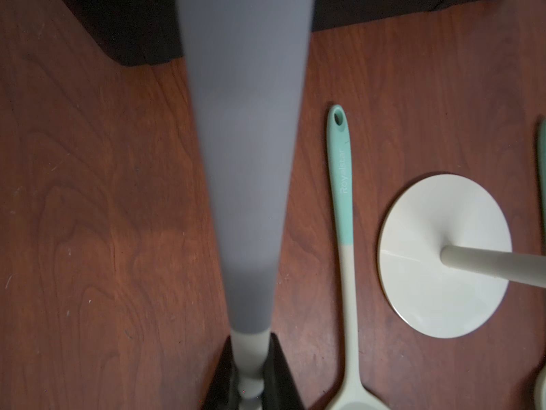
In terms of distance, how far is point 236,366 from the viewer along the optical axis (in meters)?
0.068

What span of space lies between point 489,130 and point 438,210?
0.094 metres

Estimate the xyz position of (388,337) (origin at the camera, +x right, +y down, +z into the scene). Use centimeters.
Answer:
(10.3, 11.2, 21.6)

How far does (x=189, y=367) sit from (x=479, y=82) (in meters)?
0.357

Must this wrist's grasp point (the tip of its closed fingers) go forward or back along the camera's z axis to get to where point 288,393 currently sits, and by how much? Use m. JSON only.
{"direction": "back", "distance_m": 0.032}

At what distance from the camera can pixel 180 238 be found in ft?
0.578

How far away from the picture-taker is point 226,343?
0.080 meters

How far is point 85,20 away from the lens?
0.371 ft

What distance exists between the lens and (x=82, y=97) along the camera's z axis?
0.163 m

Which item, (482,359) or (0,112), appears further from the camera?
(482,359)

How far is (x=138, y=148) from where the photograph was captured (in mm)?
171

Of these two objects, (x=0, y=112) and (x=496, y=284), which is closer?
(x=0, y=112)

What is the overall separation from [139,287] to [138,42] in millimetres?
160

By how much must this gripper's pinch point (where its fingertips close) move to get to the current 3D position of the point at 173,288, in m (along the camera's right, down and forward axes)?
(-0.070, 0.009, 0.081)

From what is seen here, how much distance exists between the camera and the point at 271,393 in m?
0.063

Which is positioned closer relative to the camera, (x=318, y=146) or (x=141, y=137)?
(x=141, y=137)

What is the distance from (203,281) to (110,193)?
97mm

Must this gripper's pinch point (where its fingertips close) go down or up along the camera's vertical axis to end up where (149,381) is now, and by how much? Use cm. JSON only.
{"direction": "down", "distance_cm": 7.6}

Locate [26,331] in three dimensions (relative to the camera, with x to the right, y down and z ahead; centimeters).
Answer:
(-18.2, 8.7, 15.0)

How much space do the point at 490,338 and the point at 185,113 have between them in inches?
13.49

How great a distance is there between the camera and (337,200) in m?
0.197

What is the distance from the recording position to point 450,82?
0.237m

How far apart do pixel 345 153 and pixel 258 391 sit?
16.9 centimetres

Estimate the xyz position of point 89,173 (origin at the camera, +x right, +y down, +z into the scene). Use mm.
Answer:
(-140, -23, 163)

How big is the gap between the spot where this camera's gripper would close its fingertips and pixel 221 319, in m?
0.101
